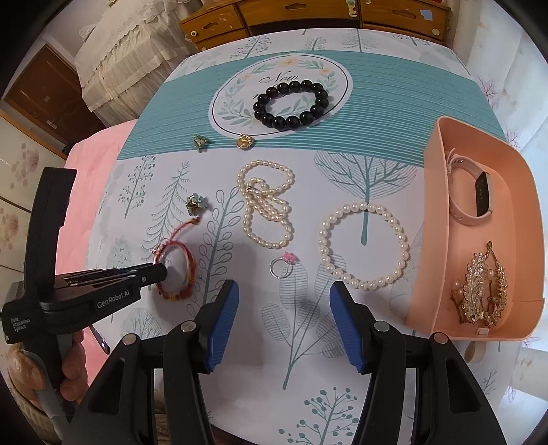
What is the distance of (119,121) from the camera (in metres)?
1.271

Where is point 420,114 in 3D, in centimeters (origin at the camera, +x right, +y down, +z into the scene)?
(15.9, -13.9, 17.4)

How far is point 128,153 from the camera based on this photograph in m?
0.299

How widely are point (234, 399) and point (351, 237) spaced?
185 millimetres

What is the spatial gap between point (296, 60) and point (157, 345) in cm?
37.5

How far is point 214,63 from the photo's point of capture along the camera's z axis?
31.1 cm

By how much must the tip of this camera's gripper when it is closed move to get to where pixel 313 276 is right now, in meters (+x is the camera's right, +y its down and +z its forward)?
(0.023, -0.003, 0.034)

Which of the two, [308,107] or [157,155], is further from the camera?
[157,155]

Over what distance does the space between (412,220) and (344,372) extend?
0.450 feet

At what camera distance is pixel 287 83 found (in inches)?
9.11

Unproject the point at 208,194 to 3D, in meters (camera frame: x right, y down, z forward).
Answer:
(-0.080, -0.043, 0.211)

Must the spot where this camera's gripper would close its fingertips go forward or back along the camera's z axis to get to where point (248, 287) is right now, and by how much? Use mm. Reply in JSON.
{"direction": "forward", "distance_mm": 45}

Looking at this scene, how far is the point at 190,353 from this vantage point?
61 millimetres

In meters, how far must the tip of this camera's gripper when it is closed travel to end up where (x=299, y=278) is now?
0.038

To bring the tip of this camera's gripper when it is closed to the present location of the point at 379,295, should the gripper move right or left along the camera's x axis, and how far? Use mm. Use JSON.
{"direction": "right", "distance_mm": 74}

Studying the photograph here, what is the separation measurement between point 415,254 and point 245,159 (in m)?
0.188

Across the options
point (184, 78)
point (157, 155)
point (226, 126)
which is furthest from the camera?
point (184, 78)

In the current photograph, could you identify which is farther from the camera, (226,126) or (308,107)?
(226,126)

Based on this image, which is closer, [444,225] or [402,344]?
[402,344]

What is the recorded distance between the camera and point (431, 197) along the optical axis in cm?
13.8

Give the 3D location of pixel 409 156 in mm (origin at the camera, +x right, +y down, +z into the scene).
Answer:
(123, -75, 166)

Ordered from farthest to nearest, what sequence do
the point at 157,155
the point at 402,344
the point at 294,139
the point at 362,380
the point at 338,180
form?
the point at 157,155 > the point at 294,139 > the point at 338,180 > the point at 362,380 > the point at 402,344

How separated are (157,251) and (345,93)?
291mm

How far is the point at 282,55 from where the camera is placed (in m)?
0.259

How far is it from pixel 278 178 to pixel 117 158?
1.210ft

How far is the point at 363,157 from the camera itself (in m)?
0.178

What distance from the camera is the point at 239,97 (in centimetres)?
24.7
